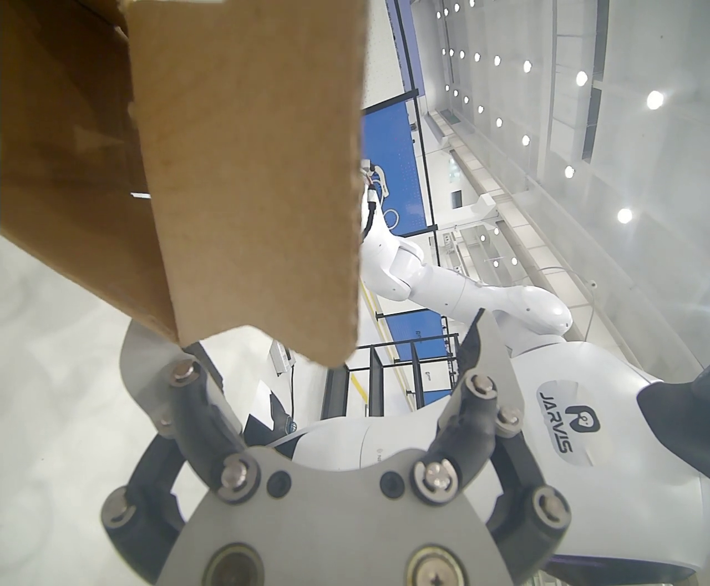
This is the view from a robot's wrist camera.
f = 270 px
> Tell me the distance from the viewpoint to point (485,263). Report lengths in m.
Close to 5.733 m.
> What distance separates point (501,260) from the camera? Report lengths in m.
I'd say 5.568 m.
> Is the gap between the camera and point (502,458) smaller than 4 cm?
No.
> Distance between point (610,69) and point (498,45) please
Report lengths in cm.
Estimated: 245.0 cm.
